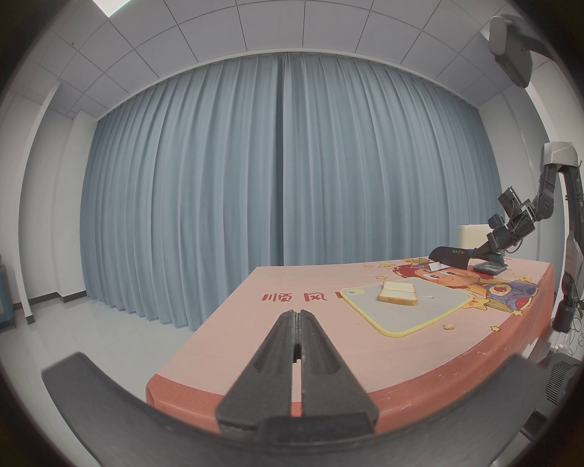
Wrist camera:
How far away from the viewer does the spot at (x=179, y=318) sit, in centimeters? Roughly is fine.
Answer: 117
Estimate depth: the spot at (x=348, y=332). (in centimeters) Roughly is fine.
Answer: 21
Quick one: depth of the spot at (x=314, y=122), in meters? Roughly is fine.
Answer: 1.14
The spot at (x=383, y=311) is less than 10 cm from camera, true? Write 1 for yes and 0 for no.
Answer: 0
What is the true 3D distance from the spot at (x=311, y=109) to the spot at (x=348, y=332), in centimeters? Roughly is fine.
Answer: 152
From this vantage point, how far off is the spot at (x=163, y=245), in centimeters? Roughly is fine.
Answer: 115
